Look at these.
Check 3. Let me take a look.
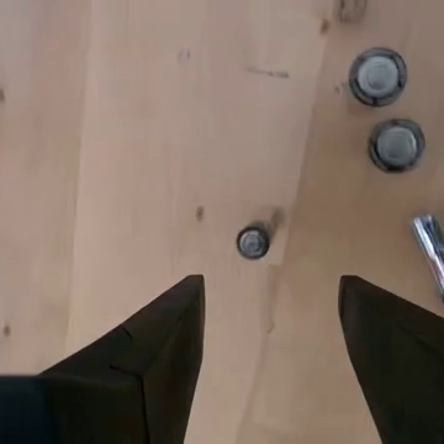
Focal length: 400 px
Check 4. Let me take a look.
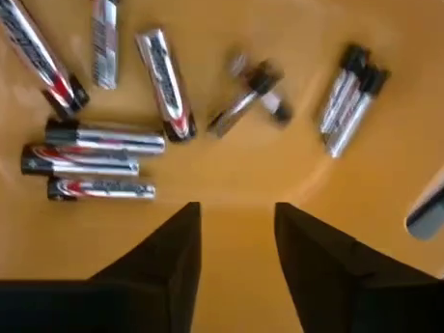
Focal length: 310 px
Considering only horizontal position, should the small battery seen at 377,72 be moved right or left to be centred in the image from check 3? Left
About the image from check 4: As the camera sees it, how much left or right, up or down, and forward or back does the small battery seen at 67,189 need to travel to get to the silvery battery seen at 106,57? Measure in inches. Right by 0.9 in / up by 2.1 in / back by 0.7 in
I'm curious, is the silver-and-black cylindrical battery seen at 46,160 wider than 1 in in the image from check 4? No
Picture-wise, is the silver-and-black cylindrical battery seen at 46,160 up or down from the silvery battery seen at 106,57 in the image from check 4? Down
